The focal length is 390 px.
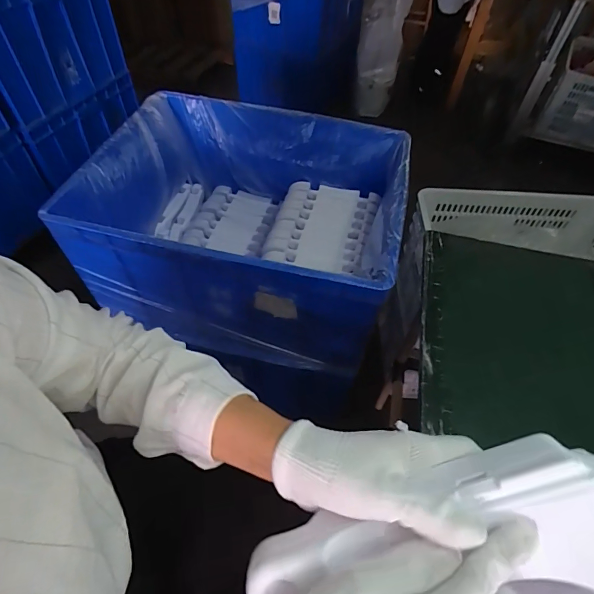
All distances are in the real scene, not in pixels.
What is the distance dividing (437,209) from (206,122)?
0.719 metres

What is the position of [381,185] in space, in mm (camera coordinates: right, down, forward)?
(236, -312, 1069)

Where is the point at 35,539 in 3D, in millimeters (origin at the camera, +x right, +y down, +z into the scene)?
(-139, 130, 210)

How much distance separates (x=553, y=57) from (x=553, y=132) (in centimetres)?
37.9

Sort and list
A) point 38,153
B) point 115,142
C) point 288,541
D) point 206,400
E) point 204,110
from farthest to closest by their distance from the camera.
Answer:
point 38,153 → point 204,110 → point 115,142 → point 206,400 → point 288,541

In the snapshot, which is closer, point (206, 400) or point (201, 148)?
point (206, 400)

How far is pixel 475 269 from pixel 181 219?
859mm

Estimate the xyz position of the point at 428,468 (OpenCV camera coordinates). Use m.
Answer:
(0.082, 0.106, 0.240)

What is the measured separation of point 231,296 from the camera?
2.768 ft

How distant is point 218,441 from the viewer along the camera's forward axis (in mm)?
286

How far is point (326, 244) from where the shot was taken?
96.8cm

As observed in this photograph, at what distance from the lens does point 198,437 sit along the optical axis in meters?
0.288

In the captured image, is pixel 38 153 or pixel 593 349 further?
pixel 38 153

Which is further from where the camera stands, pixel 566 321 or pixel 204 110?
pixel 204 110

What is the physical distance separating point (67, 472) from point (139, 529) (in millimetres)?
153

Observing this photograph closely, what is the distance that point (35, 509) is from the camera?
216 mm

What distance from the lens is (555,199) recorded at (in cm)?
111.5

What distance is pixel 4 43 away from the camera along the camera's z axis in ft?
3.995

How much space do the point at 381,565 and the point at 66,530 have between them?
182 millimetres

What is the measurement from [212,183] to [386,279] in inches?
31.24

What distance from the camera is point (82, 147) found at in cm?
157.5

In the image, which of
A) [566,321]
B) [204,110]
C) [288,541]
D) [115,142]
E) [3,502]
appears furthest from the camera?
[204,110]

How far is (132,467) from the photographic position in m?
0.383
